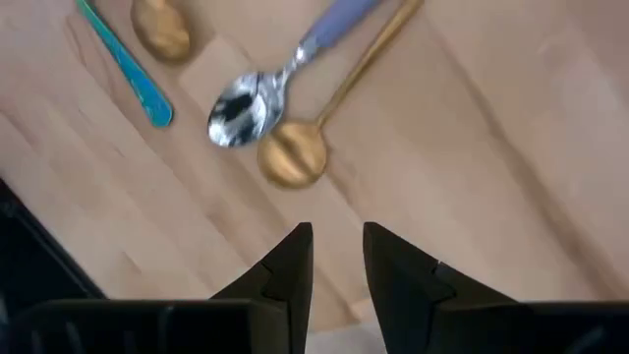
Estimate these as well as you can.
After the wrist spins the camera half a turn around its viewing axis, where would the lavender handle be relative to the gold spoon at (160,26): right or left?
left

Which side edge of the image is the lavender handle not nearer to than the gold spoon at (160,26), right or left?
left

